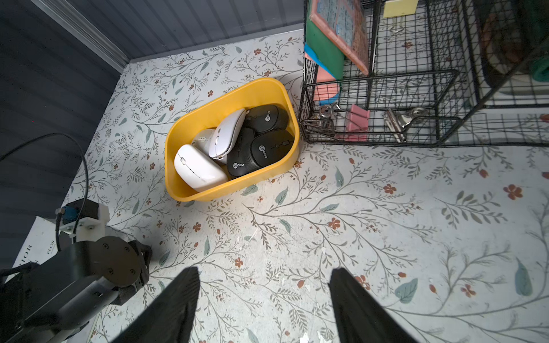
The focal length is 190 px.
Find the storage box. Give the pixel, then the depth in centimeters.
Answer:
[207,118], 39.0 centimeters

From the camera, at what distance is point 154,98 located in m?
0.547

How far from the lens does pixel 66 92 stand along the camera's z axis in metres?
0.566

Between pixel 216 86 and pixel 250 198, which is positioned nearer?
pixel 250 198

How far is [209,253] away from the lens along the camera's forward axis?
1.115ft

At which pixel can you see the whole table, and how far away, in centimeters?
[386, 225], 26.7 centimeters

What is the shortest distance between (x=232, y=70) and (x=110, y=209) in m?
0.430

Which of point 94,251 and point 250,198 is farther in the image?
point 250,198

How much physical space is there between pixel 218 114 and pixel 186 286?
0.347m

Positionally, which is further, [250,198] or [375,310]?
[250,198]

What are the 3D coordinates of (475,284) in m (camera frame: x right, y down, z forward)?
(0.240, 0.125, 0.220)

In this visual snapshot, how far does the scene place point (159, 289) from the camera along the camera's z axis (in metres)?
0.349

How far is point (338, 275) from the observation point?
90 mm

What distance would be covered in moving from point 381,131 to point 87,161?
0.744 m

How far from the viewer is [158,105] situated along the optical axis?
20.91 inches

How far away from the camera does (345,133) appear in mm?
291

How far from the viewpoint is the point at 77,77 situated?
58.7 cm

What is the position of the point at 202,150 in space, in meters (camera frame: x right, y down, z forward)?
(-0.121, -0.032, 0.366)

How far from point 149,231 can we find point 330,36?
1.549 ft
